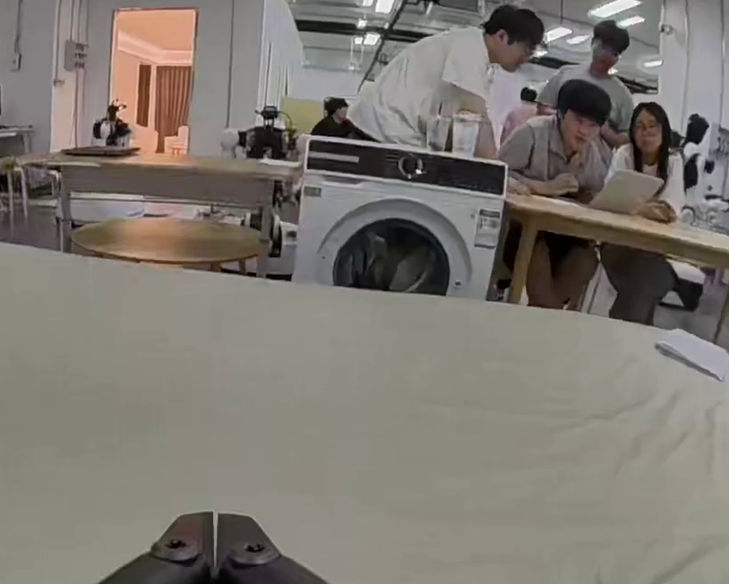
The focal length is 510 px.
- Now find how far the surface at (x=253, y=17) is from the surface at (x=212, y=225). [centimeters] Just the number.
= 469.8
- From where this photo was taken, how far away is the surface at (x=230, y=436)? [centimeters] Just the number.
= 44.6
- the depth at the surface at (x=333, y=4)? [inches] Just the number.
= 302.7
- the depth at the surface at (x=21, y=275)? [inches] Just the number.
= 29.7
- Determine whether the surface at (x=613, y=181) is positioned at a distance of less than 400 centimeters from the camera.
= yep
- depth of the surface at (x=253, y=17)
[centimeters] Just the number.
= 556.3
